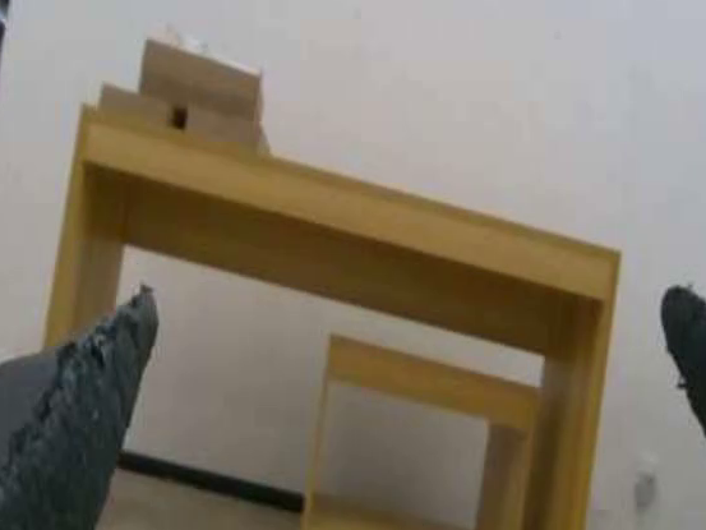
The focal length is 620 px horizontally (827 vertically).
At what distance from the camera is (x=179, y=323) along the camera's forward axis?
2.106m

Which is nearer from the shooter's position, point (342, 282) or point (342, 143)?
point (342, 282)

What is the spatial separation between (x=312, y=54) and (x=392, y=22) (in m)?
0.291

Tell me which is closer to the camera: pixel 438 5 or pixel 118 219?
pixel 118 219

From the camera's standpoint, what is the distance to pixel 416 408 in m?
2.108

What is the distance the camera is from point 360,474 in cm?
207.8

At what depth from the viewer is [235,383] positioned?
6.872ft

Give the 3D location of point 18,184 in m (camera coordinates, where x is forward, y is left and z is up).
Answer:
(2.088, 1.118, 0.201)

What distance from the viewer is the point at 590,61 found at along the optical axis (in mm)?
2201

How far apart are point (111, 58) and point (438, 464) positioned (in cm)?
151.7

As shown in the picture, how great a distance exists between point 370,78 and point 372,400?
2.726 ft

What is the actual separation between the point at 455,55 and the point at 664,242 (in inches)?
35.34

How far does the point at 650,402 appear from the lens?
84.79 inches

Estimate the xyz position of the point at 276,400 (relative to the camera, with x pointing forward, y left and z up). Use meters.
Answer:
(2.098, 0.261, -0.346)

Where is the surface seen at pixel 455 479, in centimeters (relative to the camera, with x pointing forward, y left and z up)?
(209.0, -35.1, -55.2)

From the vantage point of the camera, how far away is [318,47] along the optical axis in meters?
2.159

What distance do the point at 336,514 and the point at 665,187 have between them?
1450 mm

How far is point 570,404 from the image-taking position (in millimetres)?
1617

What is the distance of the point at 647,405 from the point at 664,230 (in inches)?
18.57

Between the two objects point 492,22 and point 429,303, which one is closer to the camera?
point 429,303

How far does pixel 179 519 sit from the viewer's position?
171.9 centimetres
